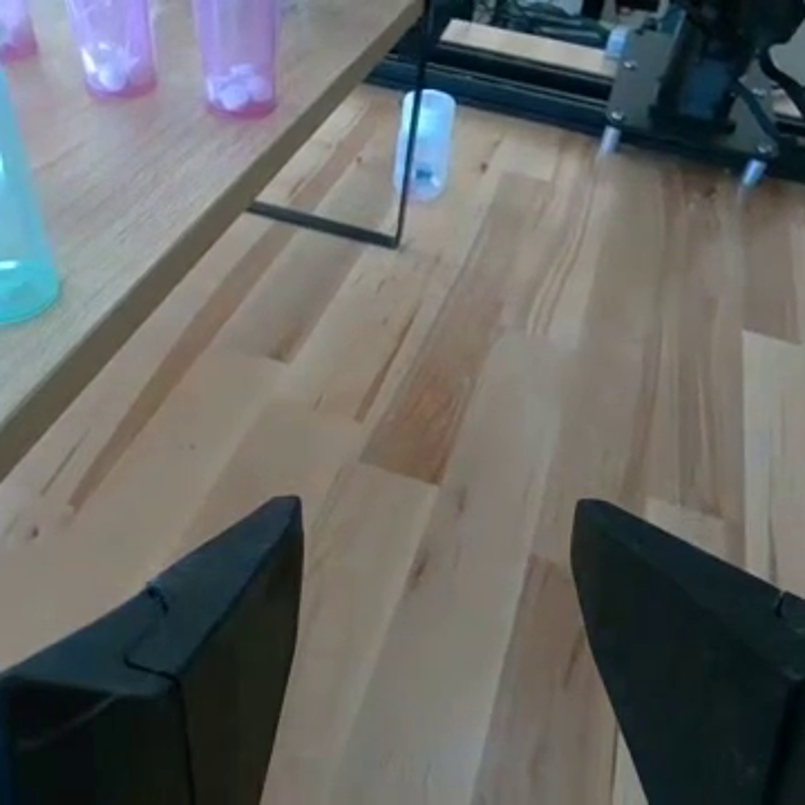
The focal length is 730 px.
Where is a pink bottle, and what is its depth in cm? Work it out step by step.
Position in the image: (135, 77)
Edge pixels: (82, 51), (153, 42)
Size in the image = √((153 - 82)² + (51 - 42)²) = 72 px
Real size ≈ 2.2 cm
Depth = focal length · real size / size in the image = 730 · 2.2 / 72 = 22.3 cm
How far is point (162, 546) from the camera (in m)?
0.29
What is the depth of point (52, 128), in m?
0.22
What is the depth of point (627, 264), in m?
0.44
